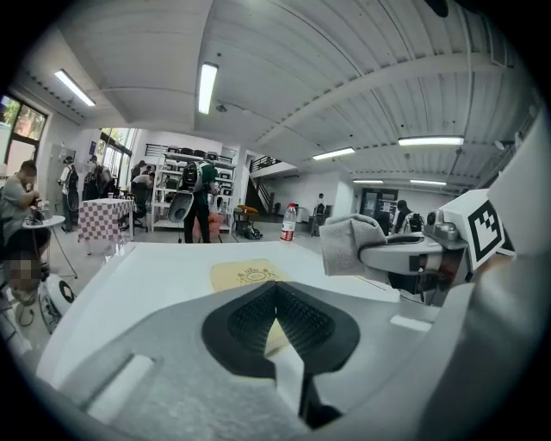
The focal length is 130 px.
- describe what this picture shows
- A fisheye wrist view of a white table with a yellowish printed item and a bottle on it, a second gripper holding grey fabric on the right, and people in a large workshop-like room behind.
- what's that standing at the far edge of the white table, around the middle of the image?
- It's a plastic bottle with a red cap and a red label.
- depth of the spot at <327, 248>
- ~0.17 m
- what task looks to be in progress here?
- handling a piece of fabric over a table, maybe to wipe or fold
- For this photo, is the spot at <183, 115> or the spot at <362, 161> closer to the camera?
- The spot at <183, 115>
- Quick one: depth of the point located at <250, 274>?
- ~0.29 m
